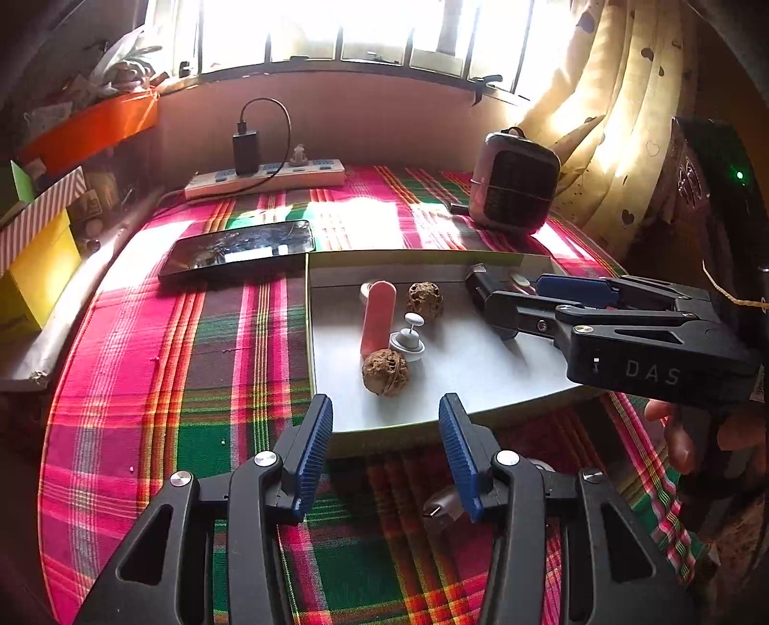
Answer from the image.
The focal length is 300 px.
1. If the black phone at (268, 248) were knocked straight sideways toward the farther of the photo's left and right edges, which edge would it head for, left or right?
right
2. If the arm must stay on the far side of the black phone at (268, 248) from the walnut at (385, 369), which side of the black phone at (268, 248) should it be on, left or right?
left
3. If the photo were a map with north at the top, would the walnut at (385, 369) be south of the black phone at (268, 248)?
yes
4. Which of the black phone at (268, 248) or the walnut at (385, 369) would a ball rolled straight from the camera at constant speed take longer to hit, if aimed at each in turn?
the black phone
